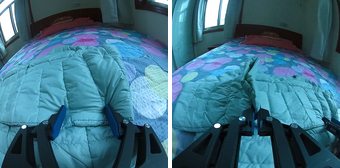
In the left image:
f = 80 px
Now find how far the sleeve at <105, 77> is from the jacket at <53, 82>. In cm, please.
8.9 cm
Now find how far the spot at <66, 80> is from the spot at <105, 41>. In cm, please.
27.7 cm
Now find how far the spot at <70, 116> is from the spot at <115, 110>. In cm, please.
5.9 cm
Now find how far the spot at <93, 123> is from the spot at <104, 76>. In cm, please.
7.2 cm
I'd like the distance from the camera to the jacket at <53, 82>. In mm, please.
136 mm
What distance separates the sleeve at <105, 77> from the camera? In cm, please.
12.0 cm
